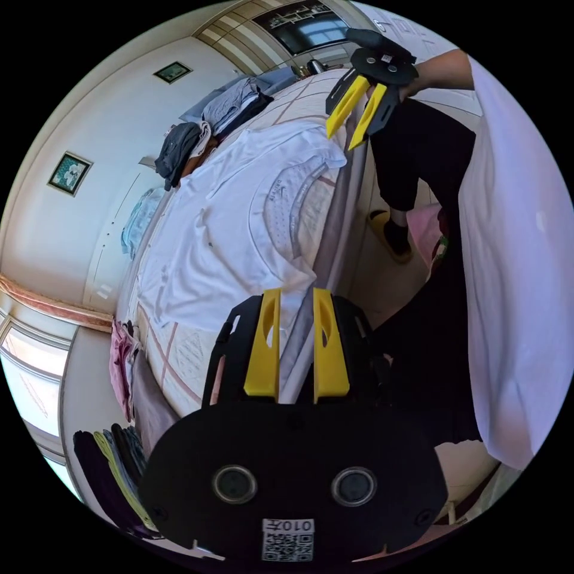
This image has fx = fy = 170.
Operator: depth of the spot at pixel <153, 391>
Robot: ~25.7 cm.
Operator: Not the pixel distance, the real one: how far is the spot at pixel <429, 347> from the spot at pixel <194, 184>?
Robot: ~82.9 cm.
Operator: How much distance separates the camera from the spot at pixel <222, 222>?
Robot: ~27.0 cm.
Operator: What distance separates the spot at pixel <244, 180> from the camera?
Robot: ~27.8 cm.
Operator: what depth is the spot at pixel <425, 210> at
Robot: ~34.8 cm.
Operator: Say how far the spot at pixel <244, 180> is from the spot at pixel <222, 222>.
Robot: ~10.0 cm.
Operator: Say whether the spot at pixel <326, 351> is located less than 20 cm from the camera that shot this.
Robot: Yep.
